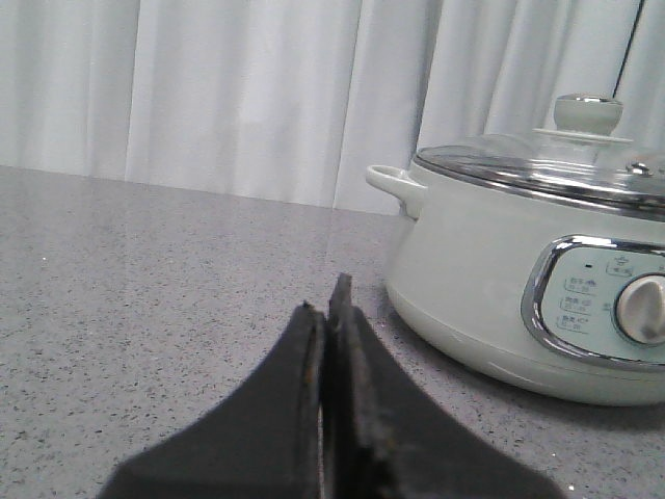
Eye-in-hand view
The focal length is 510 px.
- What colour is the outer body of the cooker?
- White or off-white
- Less than 440 millimeters from the camera: is that where the pot @ x=521, y=282 is? Answer yes or no.
- yes
- Estimate the camera's range to the spot at pixel x=637, y=140. In millimetres, please.
- about 800 millimeters
- Estimate how far from the lens the round knob @ x=587, y=112 is. In millimetres, please.
- about 365 millimeters
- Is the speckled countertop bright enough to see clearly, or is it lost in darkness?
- It is bright enough for its speckles to be seen clearly.
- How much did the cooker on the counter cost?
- Can't tell from the photo
